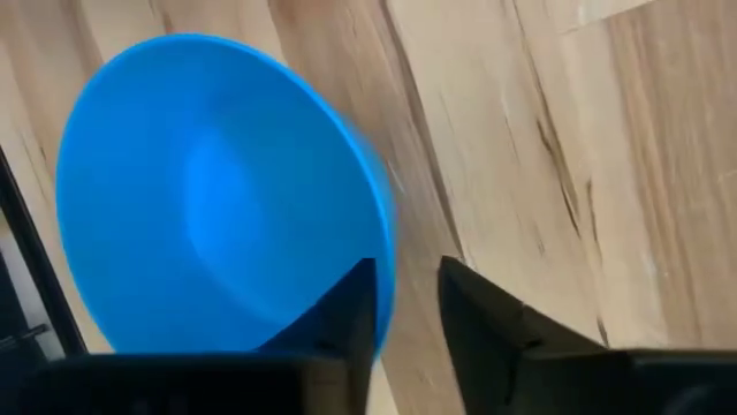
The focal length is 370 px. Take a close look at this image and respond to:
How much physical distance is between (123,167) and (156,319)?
59mm

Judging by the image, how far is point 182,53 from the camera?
0.348 feet

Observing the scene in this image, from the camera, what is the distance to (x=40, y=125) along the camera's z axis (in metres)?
0.191

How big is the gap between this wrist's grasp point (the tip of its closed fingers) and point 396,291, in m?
0.039

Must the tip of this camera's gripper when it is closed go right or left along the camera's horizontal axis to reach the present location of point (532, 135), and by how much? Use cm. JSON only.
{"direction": "right", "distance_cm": 4.0}

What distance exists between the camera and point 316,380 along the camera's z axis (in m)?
0.039

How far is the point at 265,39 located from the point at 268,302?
10.6 centimetres

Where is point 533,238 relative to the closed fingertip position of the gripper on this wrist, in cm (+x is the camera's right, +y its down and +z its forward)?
(4.3, -0.8, 1.5)

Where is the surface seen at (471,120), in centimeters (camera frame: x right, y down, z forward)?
(3.2, -2.9, 12.3)

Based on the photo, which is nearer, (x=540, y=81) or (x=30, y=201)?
(x=540, y=81)

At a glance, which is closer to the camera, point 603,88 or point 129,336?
point 603,88

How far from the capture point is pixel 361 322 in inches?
2.73

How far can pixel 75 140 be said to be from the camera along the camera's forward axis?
120 millimetres

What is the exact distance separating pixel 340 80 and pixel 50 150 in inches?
6.65

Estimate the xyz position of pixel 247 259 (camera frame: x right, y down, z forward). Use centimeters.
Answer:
(-5.5, 2.2, 16.0)

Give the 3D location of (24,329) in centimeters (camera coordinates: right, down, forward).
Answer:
(-20.2, 7.0, 21.3)

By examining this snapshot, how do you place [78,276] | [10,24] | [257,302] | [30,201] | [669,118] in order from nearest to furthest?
[669,118] < [78,276] < [257,302] < [10,24] < [30,201]

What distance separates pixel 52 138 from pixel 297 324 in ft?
0.674

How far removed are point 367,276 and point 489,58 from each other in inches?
3.11

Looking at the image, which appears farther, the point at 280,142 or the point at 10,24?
the point at 10,24

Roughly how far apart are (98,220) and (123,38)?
0.279ft

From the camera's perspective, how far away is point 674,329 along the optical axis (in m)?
0.116

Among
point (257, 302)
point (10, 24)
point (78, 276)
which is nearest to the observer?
point (78, 276)

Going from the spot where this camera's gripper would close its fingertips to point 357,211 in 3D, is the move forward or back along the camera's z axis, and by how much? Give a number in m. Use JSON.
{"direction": "forward", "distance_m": 0.027}

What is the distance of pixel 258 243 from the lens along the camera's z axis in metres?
0.157

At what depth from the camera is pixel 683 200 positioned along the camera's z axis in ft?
0.354

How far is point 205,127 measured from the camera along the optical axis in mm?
142
